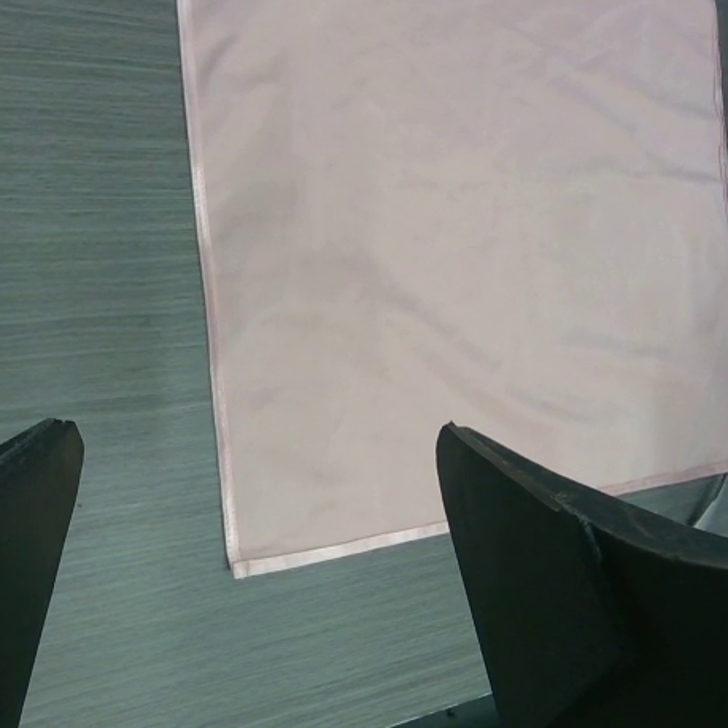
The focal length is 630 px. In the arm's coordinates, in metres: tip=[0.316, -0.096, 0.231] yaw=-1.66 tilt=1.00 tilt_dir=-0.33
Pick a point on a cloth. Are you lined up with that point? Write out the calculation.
Cloth: pixel (458, 177)
Spot straight below the gripper: (126, 419)
Error right in the image ≈ 0.225 m
Error up in the image ≈ 0.169 m
Image right, in the arm's axes = (cos(yaw), sin(yaw)) = (cos(-1.66), sin(-1.66)) = (-0.089, -0.996)
Image up, in the arm's axes = (-sin(yaw), cos(yaw)) = (0.996, -0.089)
Move = error right × image right + error up × image up = 0.225 × (-0.089, -0.996) + 0.169 × (0.996, -0.089) = (0.148, -0.239) m
Goal = tip + move = (0.316, -0.096) + (0.148, -0.239) = (0.464, -0.335) m
Length of the move = √(0.148² + (-0.239)²) = 0.281 m
Lined up (within 0.02 m)? 0.281 ≥ 0.02, so no
